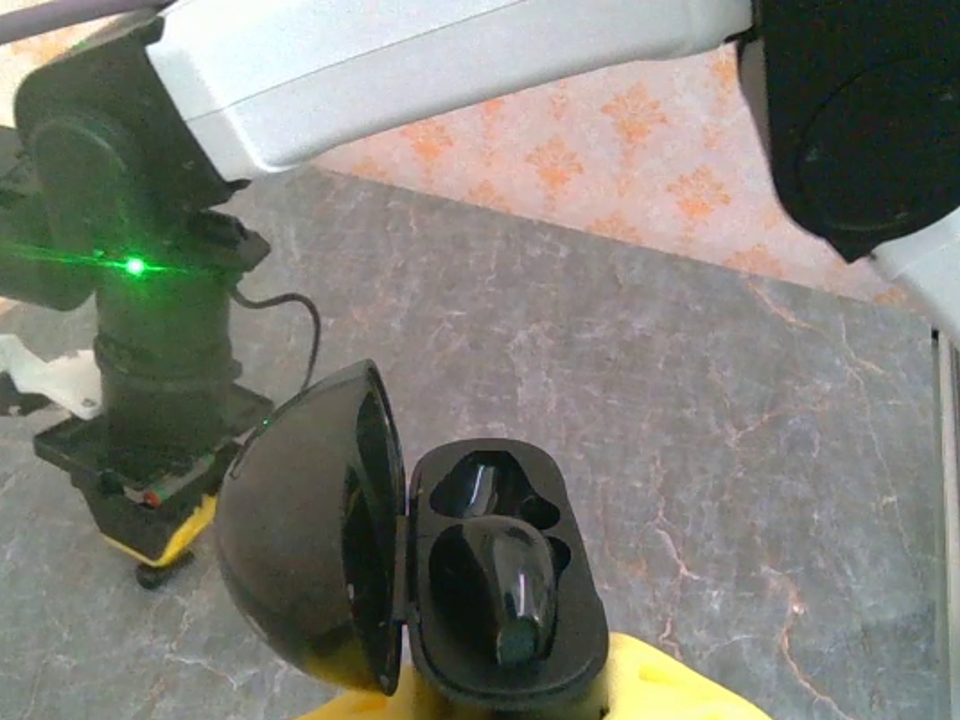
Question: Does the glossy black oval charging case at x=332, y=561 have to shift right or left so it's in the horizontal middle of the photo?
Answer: Right

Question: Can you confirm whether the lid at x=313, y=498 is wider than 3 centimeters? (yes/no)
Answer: No

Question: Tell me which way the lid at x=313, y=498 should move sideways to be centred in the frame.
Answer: Right

